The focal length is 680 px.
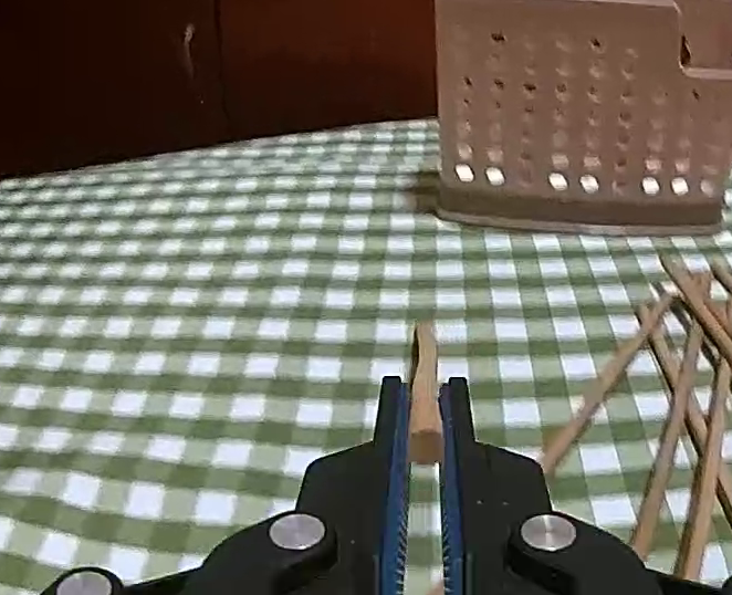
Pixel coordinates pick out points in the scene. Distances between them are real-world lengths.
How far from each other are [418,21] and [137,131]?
0.377m

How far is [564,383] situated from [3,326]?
300mm

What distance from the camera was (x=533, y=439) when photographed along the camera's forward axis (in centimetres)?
26.4

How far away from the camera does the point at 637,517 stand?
0.223m

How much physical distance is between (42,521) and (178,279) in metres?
0.179

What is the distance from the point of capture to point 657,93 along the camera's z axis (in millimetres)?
342

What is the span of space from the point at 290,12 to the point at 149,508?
60.5 cm

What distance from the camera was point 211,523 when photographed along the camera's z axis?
0.775 feet

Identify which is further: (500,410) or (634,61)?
(634,61)

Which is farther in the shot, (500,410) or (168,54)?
(168,54)

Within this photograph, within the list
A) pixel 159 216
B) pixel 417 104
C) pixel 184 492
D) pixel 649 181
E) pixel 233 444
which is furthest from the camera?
pixel 417 104

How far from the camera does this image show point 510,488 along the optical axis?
88 mm

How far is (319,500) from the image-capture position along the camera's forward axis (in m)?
0.088

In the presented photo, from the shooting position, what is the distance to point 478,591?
0.070 m

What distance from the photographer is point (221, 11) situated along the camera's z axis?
71.2cm

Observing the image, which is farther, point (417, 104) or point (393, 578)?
point (417, 104)

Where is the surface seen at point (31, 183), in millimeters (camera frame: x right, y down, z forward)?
(-289, -91, 529)

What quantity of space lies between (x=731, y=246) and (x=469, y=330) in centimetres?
18.4

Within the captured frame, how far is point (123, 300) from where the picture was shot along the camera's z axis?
368 millimetres

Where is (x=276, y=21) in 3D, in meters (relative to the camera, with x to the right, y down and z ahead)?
(-0.103, -0.304, 0.710)

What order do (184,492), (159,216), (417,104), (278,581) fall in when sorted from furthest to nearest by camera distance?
(417,104) → (159,216) → (184,492) → (278,581)

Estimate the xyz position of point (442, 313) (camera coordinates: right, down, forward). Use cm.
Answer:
(3.8, 0.8, 34.0)

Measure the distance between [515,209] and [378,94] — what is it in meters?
0.392
